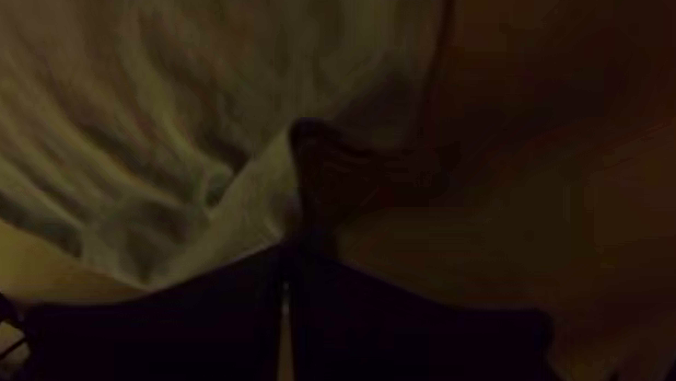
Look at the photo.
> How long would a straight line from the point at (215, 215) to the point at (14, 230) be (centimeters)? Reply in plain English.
Just about 16.7 cm.
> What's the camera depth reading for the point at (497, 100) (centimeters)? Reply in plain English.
The camera is 13.0 cm from the point at (497, 100).
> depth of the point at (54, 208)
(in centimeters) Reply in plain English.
That's 16.4 cm.
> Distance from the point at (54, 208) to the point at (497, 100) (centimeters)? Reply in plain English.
22.3 cm or so.
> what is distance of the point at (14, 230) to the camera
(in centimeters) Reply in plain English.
17.9 cm from the camera.
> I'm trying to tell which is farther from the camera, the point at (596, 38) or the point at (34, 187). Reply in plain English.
Probably the point at (34, 187).
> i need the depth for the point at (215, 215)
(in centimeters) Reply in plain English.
14.2 cm, roughly.
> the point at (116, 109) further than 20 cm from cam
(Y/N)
N.
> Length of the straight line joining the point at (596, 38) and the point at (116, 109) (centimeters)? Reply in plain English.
Looks like 19.8 cm.
